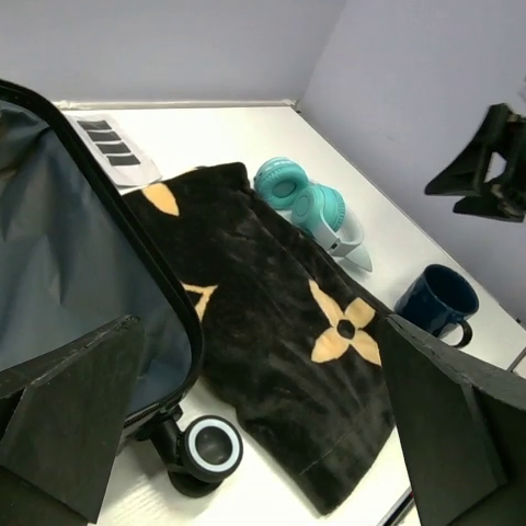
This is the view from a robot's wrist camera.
Q: Once the picture is rotated 180 degrees, which would have the smaller top-origin y pixel value, the luggage or the black wheel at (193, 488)?
A: The black wheel.
Q: If you swept your eyes down from the top edge of the picture, which of the luggage or the black wheel would you come to first?
A: The luggage.
Q: Suppose the gripper grabbed at its current spot and missed the black wheel; from the camera's view, was the miss to the right or left of the black wheel?
A: Right.
Q: If the camera pans right, does the luggage leave the frame later or earlier than whatever is at the centre right now?
A: Earlier.
